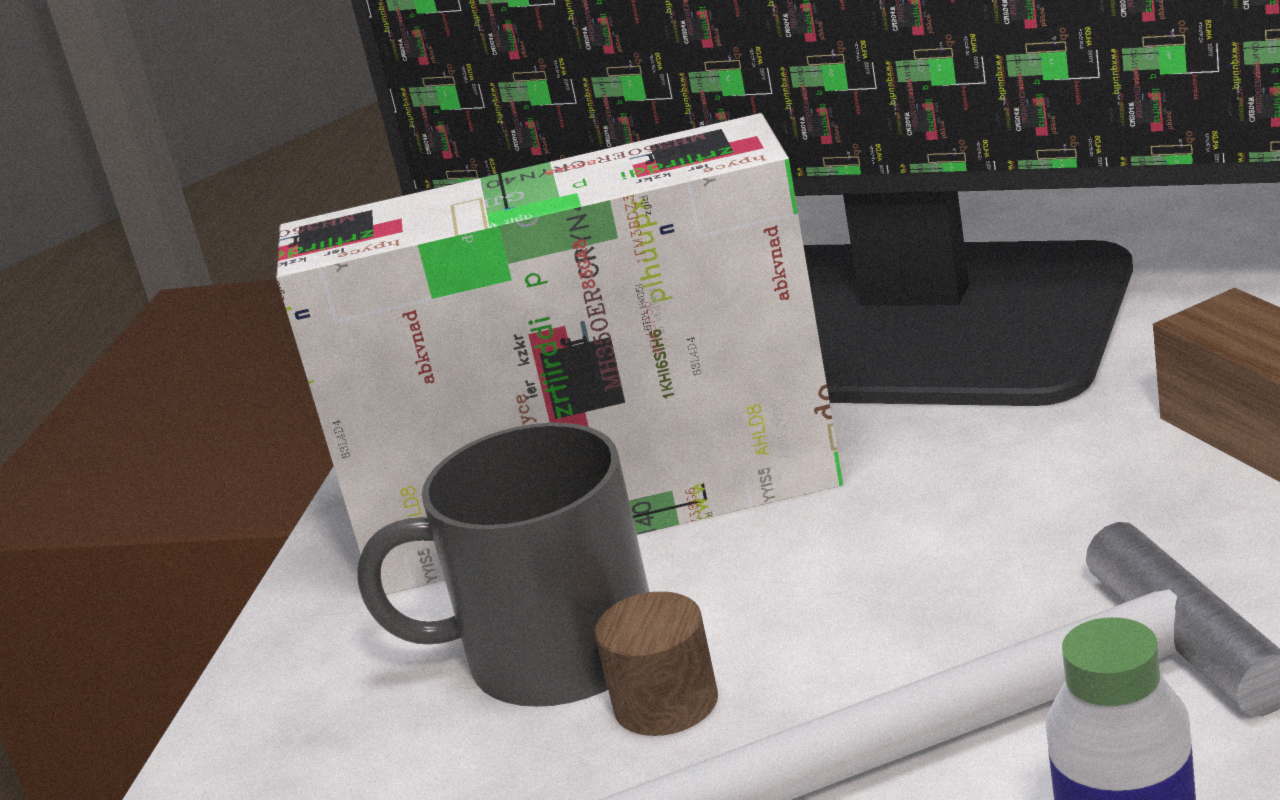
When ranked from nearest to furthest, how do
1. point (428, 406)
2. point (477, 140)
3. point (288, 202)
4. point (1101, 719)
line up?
point (1101, 719) < point (428, 406) < point (477, 140) < point (288, 202)

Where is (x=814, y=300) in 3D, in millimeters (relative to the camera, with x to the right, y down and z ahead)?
(97, -55, 1112)

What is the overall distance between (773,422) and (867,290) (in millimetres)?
182

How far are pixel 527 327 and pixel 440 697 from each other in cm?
16.7

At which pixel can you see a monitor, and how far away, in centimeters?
(872, 141), 103.2 centimeters

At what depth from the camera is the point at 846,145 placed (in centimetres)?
103.9

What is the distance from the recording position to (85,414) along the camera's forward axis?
7.160 feet

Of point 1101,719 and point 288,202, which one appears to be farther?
point 288,202

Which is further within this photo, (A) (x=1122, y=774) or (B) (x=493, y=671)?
(B) (x=493, y=671)

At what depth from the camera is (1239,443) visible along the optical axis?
903 millimetres

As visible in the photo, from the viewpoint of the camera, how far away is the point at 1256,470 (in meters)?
0.899

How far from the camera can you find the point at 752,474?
37.16 inches

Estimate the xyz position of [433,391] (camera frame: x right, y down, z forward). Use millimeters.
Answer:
(-93, -4, 902)

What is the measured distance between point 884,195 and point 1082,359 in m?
0.140

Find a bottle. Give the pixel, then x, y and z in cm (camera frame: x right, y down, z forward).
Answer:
(1117, 719), at (15.2, 10.2, 63.9)

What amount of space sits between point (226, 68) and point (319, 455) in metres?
2.343

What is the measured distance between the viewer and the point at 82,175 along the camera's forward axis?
3998 millimetres

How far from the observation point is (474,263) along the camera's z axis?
2.879 feet

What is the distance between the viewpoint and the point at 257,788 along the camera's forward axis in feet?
2.733
